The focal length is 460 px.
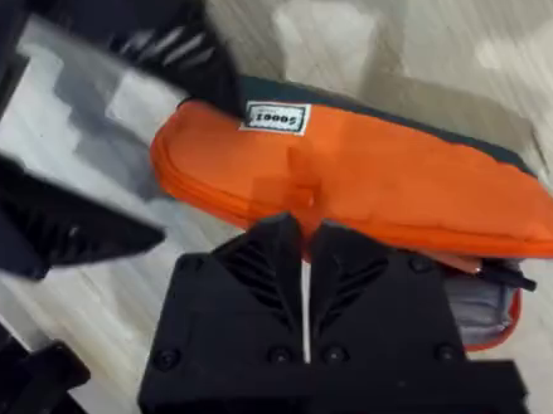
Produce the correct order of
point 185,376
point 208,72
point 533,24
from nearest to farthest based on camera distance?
point 185,376, point 208,72, point 533,24

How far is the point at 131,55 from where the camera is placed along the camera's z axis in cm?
18.4

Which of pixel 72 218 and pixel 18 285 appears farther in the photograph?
pixel 18 285

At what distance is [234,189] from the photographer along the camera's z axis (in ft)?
0.755

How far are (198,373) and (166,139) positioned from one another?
16.6cm

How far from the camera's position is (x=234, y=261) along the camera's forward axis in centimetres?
14.7

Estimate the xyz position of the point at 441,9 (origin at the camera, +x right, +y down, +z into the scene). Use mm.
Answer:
(92, -111, 250)

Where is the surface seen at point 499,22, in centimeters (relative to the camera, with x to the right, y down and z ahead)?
(12.4, -10.3, 24.7)

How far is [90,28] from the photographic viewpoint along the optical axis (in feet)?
0.558

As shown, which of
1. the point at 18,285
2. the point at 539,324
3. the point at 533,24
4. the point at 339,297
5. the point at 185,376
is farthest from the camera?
the point at 18,285

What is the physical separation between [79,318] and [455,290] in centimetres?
30.8

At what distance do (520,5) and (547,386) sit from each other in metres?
0.277

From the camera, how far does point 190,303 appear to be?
0.127 meters

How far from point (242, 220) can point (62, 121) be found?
177 millimetres

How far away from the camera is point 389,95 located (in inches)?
10.82

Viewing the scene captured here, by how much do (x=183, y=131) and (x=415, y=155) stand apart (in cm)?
12.4

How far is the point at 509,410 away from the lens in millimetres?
91

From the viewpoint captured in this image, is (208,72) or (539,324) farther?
(539,324)

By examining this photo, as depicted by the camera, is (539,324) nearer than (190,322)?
No

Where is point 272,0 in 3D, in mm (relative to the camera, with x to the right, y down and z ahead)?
(-2, -120, 266)

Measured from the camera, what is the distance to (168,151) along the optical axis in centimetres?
24.3

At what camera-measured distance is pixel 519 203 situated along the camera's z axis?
22.4cm

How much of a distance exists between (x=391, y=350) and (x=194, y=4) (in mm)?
146
